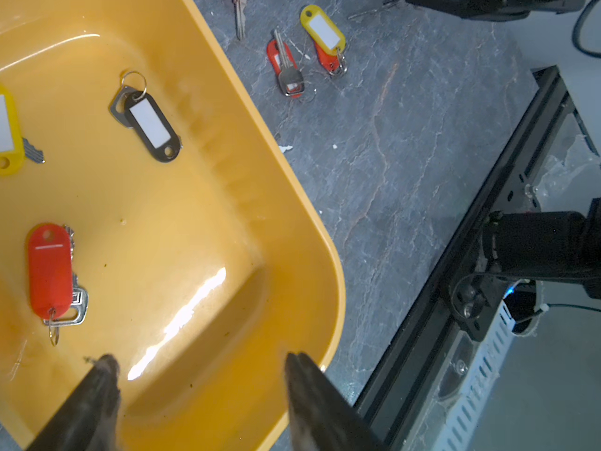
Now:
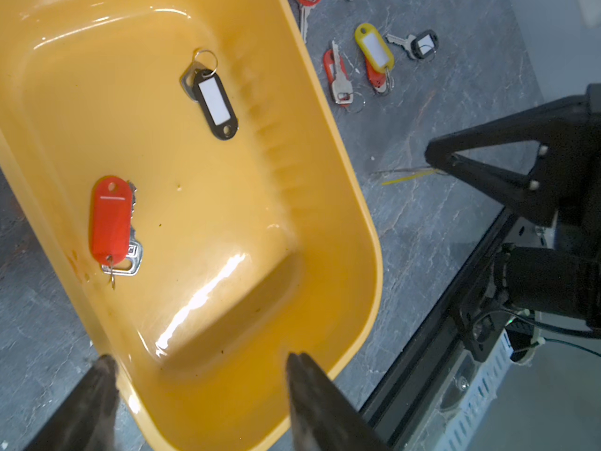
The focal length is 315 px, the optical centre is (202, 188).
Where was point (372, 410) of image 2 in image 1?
[364, 411]
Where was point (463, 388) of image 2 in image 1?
[462, 372]
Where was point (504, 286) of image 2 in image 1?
[495, 258]
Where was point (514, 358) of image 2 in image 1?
[516, 331]
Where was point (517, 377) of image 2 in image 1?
[521, 350]
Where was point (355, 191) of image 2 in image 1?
[297, 194]
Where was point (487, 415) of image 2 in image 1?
[492, 395]
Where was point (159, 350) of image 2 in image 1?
hidden
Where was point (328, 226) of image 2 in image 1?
[281, 232]
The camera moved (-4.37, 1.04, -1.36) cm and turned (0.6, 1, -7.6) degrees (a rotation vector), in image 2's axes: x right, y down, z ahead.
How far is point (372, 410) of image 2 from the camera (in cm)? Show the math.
Same point in image 1: (364, 411)
Lens distortion: small, but non-square pixels can throw off triangulation
Depth ≈ 27.0 cm
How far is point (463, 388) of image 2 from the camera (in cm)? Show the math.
Same point in image 1: (462, 372)
Lens distortion: small, but non-square pixels can throw off triangulation
Depth ≈ 31.9 cm
